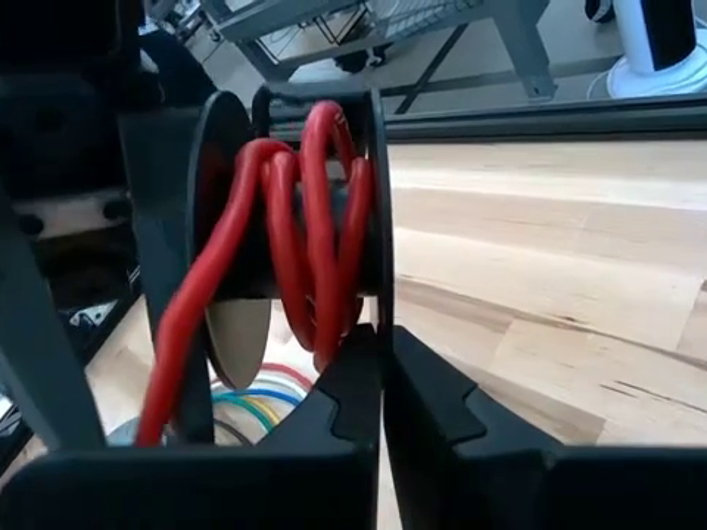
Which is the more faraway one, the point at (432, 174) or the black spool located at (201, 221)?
The point at (432, 174) is deeper.
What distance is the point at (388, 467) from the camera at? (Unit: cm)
The depth is 28.4 centimetres.
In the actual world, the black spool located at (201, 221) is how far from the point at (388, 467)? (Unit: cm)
About 22.8 centimetres, straight-line.
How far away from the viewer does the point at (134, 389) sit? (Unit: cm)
The point at (134, 389) sits about 50.0 centimetres away.
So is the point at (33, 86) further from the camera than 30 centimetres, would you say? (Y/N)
N
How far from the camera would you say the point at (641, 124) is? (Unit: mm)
310 millimetres from the camera.
